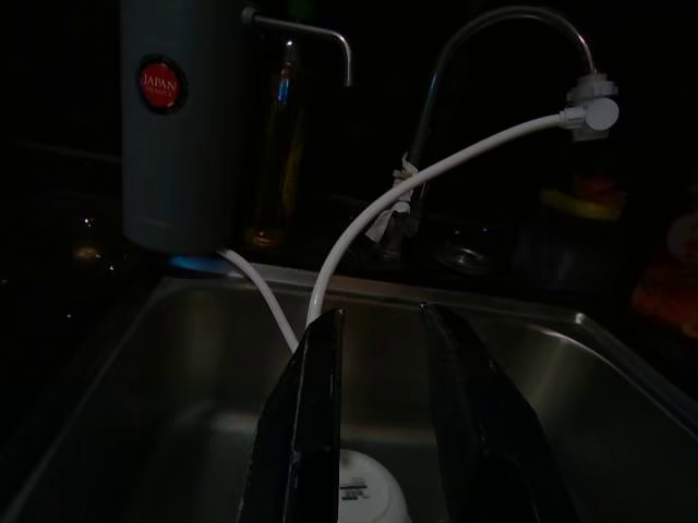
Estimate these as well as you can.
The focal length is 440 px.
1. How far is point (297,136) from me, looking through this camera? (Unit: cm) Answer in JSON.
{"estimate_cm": 48.3}
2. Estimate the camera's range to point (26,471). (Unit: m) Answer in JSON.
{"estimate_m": 0.226}
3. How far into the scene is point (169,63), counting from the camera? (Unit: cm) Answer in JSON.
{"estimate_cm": 37.4}
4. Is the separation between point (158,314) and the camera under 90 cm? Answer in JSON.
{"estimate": true}
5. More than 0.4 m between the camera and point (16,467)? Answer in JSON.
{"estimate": false}
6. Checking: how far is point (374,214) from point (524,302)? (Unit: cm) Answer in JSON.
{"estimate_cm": 27.1}
